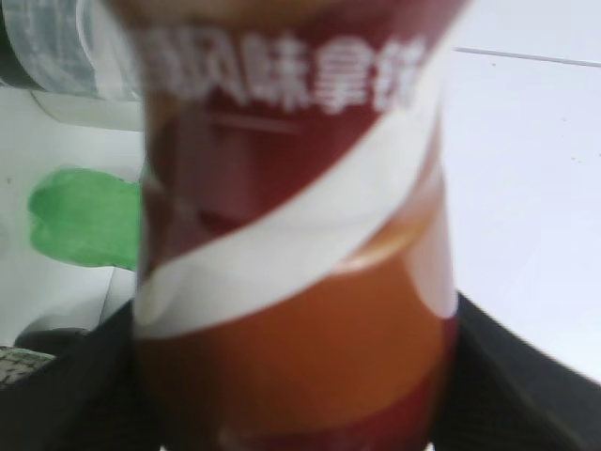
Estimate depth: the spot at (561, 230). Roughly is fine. Roughly 461 mm
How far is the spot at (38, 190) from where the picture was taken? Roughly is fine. Roughly 270 mm
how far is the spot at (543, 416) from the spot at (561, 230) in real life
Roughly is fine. Roughly 459 mm
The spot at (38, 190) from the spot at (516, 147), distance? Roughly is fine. Roughly 416 mm
